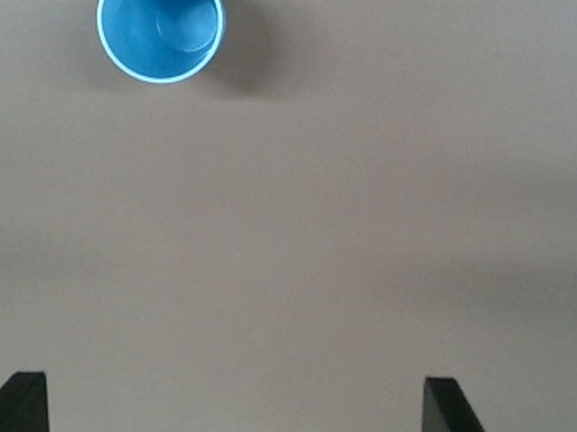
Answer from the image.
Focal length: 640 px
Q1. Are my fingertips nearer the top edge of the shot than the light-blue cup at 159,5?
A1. no

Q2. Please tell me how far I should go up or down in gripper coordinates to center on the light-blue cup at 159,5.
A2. up by 13.8 centimeters

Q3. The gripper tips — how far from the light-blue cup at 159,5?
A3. around 38.0 centimeters

